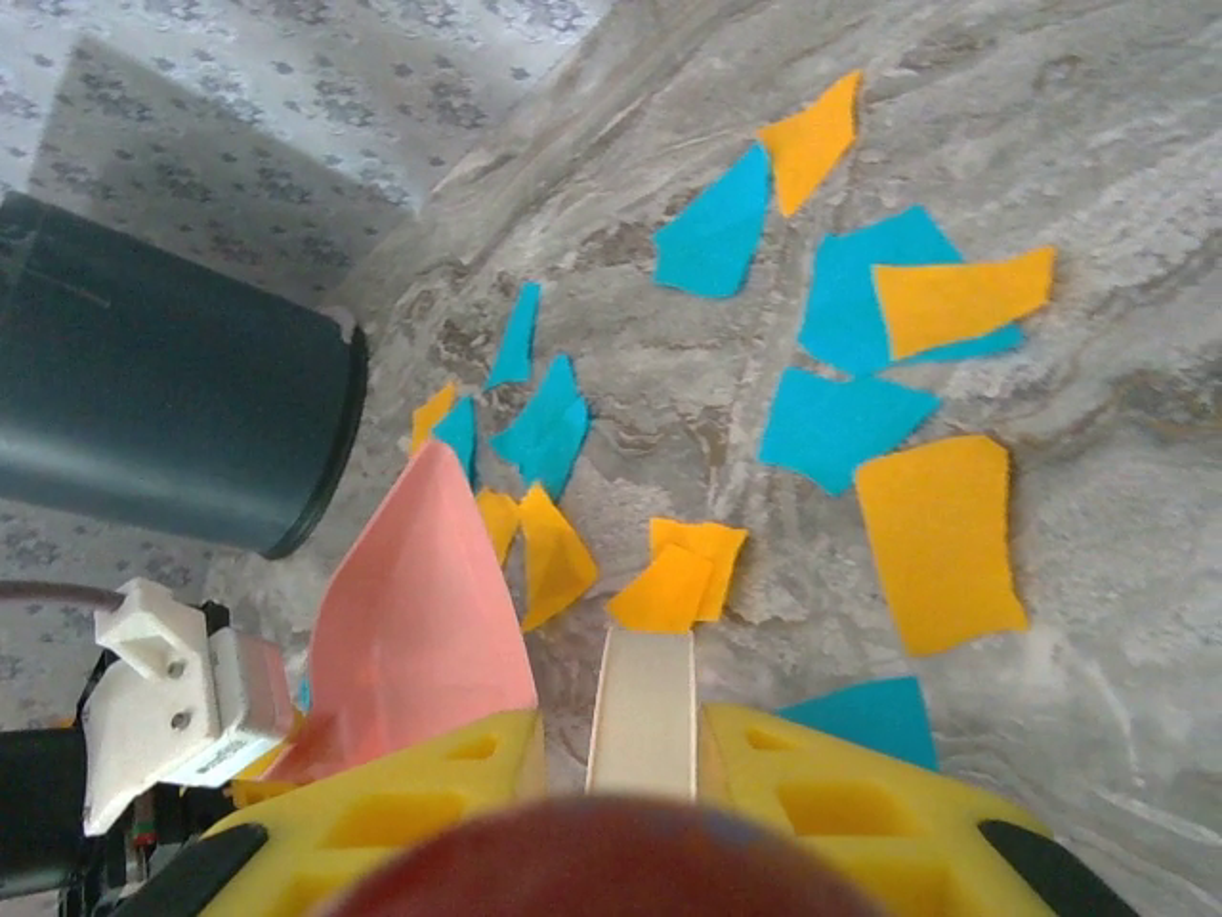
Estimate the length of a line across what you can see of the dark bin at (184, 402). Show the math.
True span ≈ 21.0 cm
Edges: (132, 524), (190, 265)
Span in the image = sqrt((190 - 132)^2 + (524 - 265)^2) = 265 px
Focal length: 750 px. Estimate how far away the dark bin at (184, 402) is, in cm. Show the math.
Depth = focal length * true span / span in the image = 750 * 21.0 / 265 = 59.4 cm
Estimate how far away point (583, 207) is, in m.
0.456
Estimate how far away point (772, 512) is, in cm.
28.6
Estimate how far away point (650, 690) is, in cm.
8.8
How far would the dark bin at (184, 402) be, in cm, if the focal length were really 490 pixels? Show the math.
Depth = focal length * true span / span in the image = 490 * 21.0 / 265 = 38.8 cm
